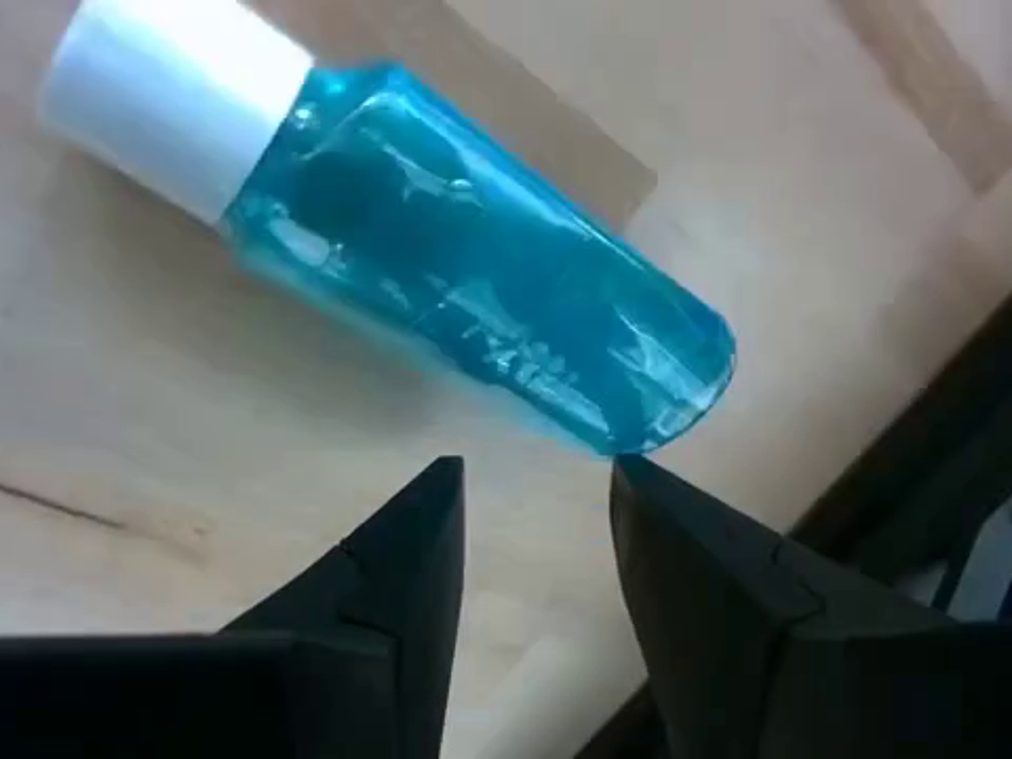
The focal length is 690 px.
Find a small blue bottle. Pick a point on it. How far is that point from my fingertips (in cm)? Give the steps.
Where the fingertips would meet: at (551, 492), depth ≈ 10.9 cm
Small blue bottle: at (370, 203), depth ≈ 7.7 cm
Ahead = object depth − fingertip depth = 7.7 − 10.9 = -3.2 cm
Right of the fingertips ≈ -2.3 cm
Down from the fingertips ≈ -3.8 cm
Distance = √(ahead² + right² + down²) = √((-3.2)² + (-2.3)² + (-3.8)²) = 5.5 cm
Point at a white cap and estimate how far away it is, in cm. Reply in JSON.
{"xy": [178, 74], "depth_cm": 6.9}
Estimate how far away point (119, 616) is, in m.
0.121
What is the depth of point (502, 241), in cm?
8.4
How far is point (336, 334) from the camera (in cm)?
10.5
